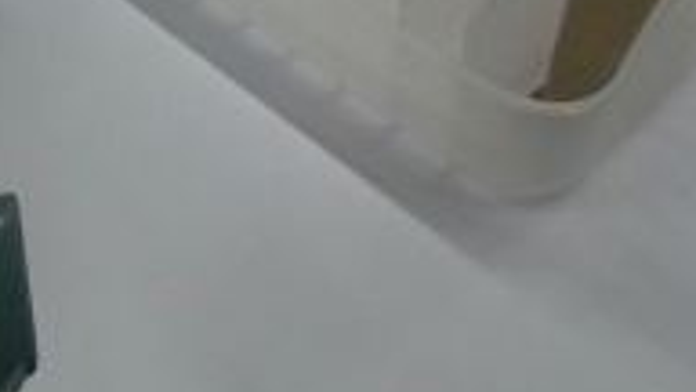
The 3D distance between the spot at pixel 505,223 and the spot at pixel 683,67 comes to 3.4 in.
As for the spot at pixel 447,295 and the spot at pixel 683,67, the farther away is the spot at pixel 683,67.
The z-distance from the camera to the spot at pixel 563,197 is 9.6 in.
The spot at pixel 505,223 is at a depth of 9.4 in.
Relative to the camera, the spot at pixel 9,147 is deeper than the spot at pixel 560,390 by 2.1 in.
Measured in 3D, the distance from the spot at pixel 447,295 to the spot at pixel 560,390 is 1.5 in.
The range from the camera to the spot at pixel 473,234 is 9.3 in.
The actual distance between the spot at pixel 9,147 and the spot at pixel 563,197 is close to 7.1 in.
